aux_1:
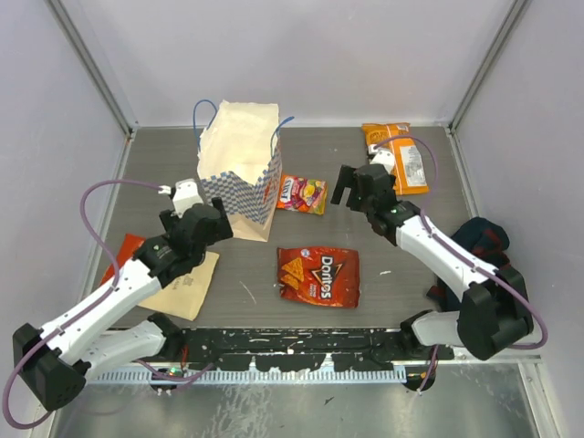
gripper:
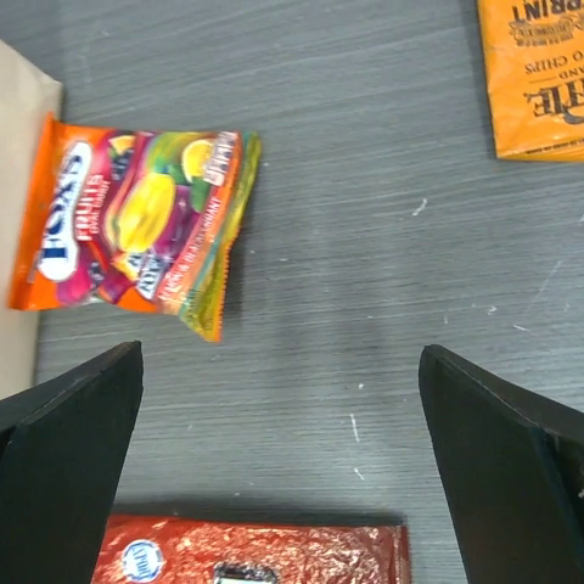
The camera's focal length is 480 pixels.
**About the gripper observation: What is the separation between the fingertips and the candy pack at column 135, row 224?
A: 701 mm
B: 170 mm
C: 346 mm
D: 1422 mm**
B

